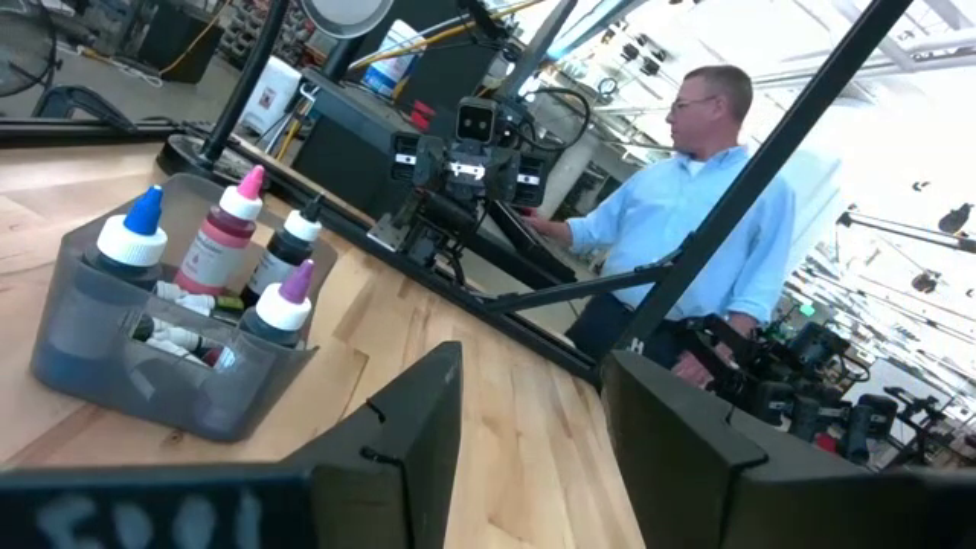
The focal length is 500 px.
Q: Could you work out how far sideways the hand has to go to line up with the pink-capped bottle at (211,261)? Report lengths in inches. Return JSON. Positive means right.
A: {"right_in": -6.2}
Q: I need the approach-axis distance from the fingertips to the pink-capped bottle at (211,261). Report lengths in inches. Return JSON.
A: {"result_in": 5.7}
